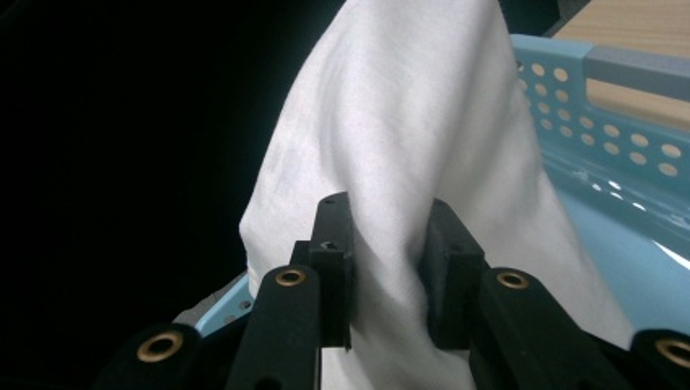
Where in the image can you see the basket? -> (596, 199)
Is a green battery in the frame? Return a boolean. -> false
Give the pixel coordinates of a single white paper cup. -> I can't answer that: there isn't a single white paper cup in the photo.
